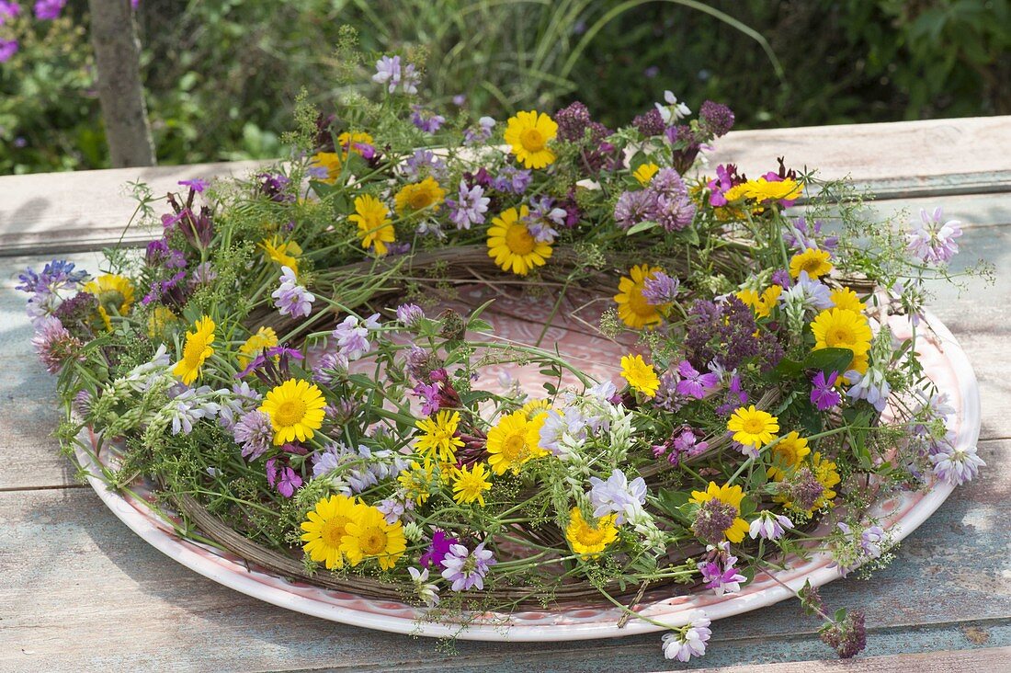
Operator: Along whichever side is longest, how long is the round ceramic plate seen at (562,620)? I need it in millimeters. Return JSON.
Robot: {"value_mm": 432}
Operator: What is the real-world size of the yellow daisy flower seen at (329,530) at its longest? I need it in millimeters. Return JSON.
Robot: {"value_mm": 36}
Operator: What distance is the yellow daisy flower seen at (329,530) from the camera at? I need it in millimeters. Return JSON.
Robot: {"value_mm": 834}
